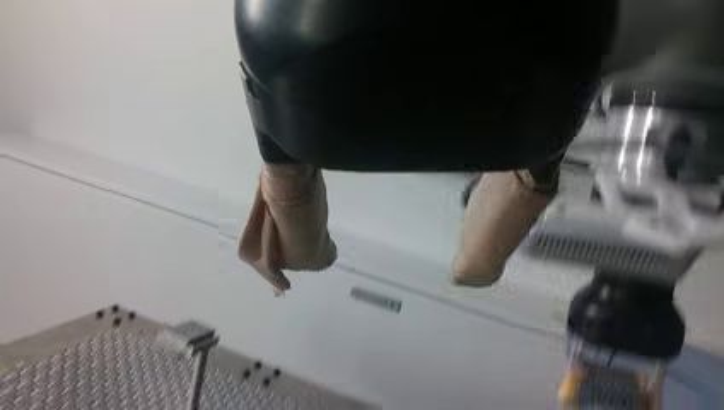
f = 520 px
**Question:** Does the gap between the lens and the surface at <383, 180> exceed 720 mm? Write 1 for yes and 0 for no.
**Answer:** 1

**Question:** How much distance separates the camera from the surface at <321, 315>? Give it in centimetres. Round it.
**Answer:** roughly 117 cm

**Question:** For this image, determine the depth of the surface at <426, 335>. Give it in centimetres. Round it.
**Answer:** roughly 112 cm

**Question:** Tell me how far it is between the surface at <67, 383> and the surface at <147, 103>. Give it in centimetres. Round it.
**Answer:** roughly 104 cm

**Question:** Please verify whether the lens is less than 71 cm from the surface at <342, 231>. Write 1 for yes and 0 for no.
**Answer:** 0

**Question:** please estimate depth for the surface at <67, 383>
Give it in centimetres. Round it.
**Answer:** roughly 58 cm

